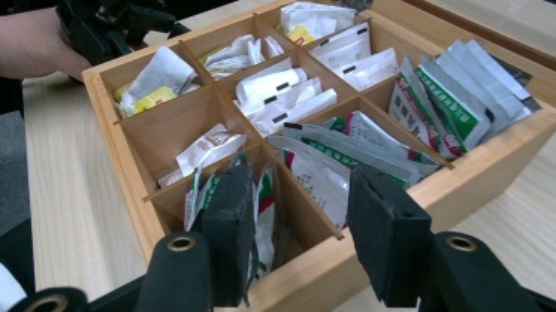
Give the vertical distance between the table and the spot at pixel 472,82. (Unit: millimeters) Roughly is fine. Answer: Around 88 mm
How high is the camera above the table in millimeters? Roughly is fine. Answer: Around 208 mm
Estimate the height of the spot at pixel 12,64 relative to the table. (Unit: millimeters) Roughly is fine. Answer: Around 55 mm
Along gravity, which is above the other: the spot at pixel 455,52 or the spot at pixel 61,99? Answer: The spot at pixel 455,52
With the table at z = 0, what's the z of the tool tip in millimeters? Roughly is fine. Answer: Around 116 mm
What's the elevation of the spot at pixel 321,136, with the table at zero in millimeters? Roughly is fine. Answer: Around 81 mm
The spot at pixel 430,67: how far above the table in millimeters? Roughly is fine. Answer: Around 84 mm
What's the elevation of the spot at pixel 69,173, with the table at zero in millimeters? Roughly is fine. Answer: Around 0 mm
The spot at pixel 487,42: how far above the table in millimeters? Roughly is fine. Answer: Around 86 mm
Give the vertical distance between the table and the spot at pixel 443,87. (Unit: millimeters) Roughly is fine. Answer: Around 81 mm
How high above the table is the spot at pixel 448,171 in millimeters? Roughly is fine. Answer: Around 75 mm
